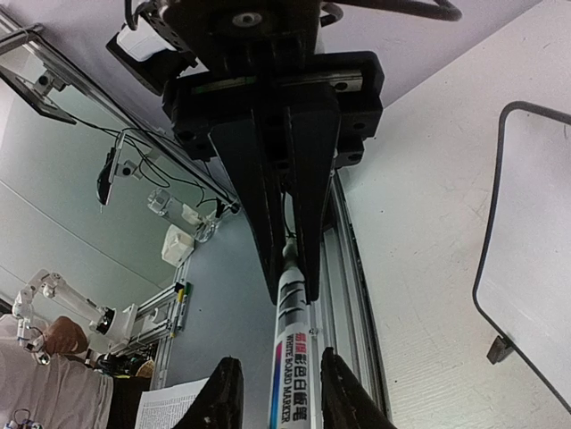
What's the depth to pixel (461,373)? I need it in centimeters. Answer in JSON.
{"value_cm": 25.5}
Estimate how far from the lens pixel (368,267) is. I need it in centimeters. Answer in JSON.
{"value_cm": 43.6}
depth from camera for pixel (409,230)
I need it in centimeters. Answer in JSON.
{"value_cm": 41.9}
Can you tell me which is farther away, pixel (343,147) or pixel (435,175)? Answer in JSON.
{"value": "pixel (435,175)"}
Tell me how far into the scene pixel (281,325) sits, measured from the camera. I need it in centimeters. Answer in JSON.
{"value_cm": 9.2}
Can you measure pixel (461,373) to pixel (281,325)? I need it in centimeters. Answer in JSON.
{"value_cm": 28.4}
